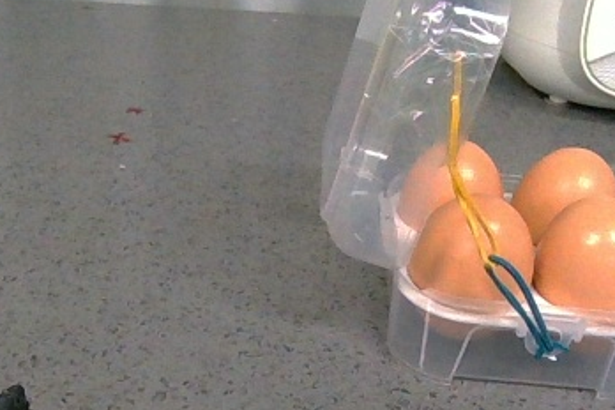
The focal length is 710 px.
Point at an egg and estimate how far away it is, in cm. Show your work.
Position in the image: (598, 253)
Opposite edges: (595, 310), (603, 197)
Apparent size = sqrt((603 - 595)^2 + (310 - 197)^2) = 113 px
Physical size: about 4.0 cm
Depth = focal length * physical size / apparent size = 710 * 4.0 / 113 = 25.1 cm
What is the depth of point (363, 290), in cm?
29.6
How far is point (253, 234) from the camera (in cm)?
33.1
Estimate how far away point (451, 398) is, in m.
0.24
